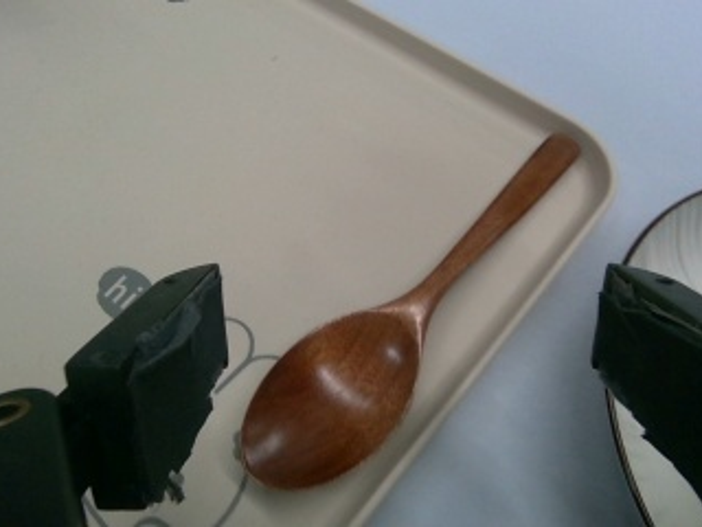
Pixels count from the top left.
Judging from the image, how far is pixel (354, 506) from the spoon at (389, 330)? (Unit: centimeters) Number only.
5.4
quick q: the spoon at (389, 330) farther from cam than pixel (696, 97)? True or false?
false
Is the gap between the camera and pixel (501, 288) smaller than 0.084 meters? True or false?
false
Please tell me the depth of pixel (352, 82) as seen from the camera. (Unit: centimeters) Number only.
23.8
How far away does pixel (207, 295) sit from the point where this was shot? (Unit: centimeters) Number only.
8.8
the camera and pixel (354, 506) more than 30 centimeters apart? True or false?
false
